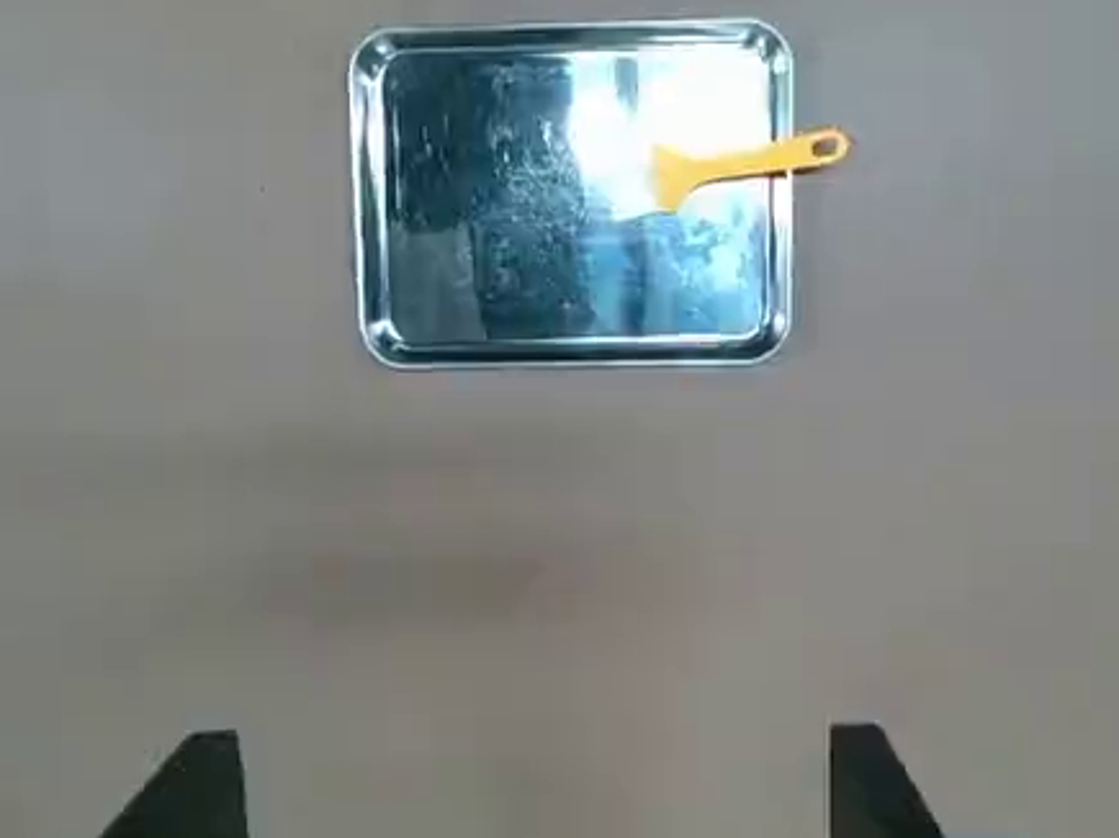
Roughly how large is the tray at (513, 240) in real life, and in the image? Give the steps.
Real size ≈ 26.6 cm
Opposite edges: (357, 196), (789, 191)
Size in pixels = sqrt((789 - 357)^2 + (196 - 191)^2) = 432 px
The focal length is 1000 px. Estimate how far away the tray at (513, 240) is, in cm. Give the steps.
Depth = focal length * real size / size in pixels = 1000 * 26.6 / 432 = 61.6 cm
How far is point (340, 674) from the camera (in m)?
0.666
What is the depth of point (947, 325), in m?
0.621
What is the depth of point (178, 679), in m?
0.671
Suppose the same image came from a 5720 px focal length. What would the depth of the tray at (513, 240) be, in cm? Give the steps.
Depth = focal length * real size / size in pixels = 5720 * 26.6 / 432 = 352.2 cm
